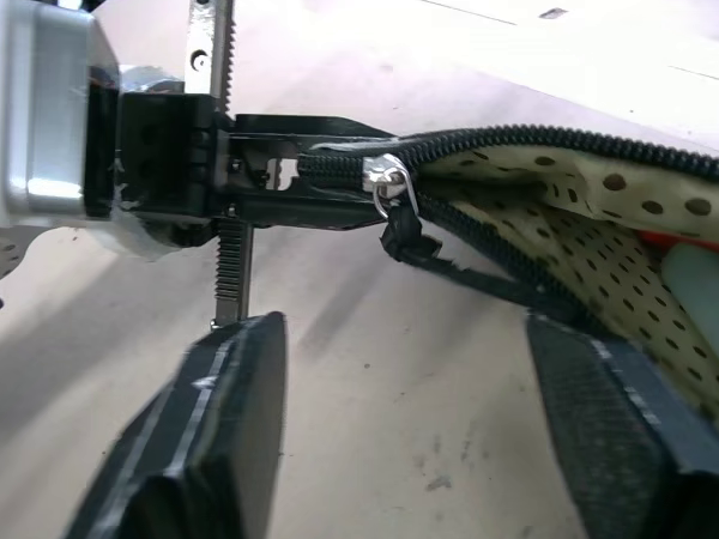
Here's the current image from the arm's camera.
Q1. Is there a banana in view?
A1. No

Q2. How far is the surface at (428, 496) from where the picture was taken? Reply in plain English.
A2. About 14.8 cm from the camera.

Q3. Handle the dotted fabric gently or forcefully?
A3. Gently

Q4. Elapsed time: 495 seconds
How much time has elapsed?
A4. The elapsed time is 495 seconds.

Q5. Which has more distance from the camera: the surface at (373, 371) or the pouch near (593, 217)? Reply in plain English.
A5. The surface at (373, 371), it's more distant.

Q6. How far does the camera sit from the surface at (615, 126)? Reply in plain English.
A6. Depth: 18.6 cm.

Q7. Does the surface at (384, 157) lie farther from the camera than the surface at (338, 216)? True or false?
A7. false

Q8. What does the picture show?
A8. A black robotic gripper is at the zipper of a partly open polka-dot fabric pouch on a pale, marked surface.

